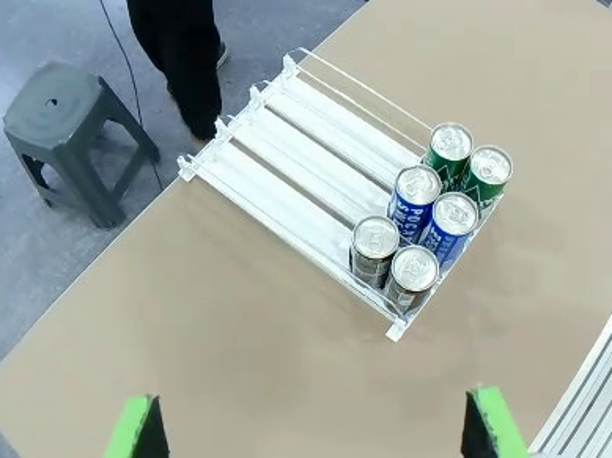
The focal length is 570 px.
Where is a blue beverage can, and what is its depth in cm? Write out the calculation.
Location: (419, 186)
Edges: (392, 194), (430, 211)
Apparent size = √((430 − 392)² + (211 − 194)²) = 42 px
Physical size ≈ 4.5 cm
Depth = focal length × physical size / apparent size = 570 × 4.5 / 42 = 61.1 cm
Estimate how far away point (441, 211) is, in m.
0.604
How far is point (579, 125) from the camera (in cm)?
81.8
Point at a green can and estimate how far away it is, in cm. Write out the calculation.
Location: (450, 144)
Edges: (428, 149), (467, 162)
Apparent size = √((467 − 428)² + (162 − 149)²) = 41 px
Physical size ≈ 4.7 cm
Depth = focal length × physical size / apparent size = 570 × 4.7 / 41 = 65.3 cm
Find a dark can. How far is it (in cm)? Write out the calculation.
Location: (373, 236)
Edges: (353, 242), (392, 256)
Apparent size = √((392 − 353)² + (256 − 242)²) = 41 px
Physical size ≈ 4.4 cm
Depth = focal length × physical size / apparent size = 570 × 4.4 / 41 = 61.2 cm
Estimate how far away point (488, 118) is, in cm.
81.9
